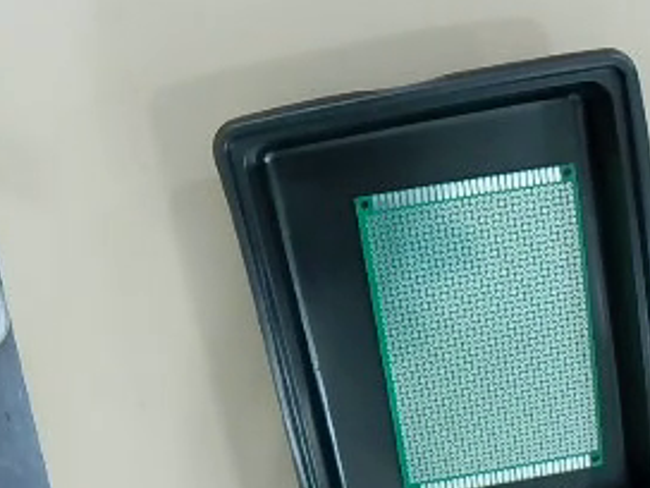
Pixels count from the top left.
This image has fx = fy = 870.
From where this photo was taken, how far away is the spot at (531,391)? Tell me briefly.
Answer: About 312 millimeters from the camera.
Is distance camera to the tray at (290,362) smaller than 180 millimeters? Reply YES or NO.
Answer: NO
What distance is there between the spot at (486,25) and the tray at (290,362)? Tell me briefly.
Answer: approx 134 millimeters
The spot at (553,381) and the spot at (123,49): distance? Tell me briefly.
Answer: Around 198 millimeters, point to point.
